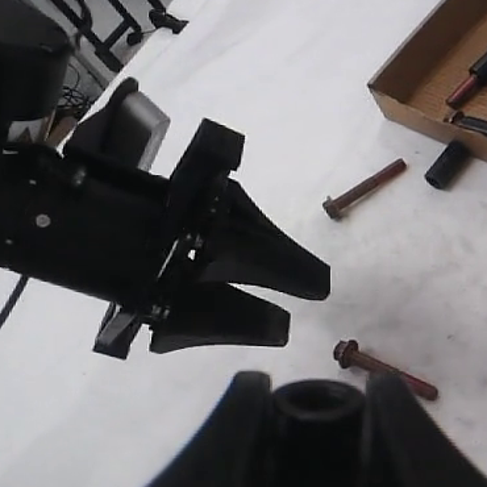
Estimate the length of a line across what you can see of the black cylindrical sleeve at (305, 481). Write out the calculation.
Physical size: about 1.5 cm
Edges: (272, 481), (362, 483)
Size in pixels = sqrt((362 - 272)^2 + (483 - 481)^2) = 90 px
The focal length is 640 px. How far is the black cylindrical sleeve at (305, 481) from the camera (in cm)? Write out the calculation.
Depth = focal length * physical size / size in pixels = 640 * 1.5 / 90 = 10.7 cm
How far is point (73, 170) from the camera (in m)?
0.287
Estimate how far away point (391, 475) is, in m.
0.090
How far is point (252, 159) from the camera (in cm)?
61.1
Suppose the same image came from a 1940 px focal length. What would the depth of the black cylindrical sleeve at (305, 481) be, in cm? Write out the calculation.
Depth = focal length * physical size / size in pixels = 1940 * 1.5 / 90 = 32.3 cm
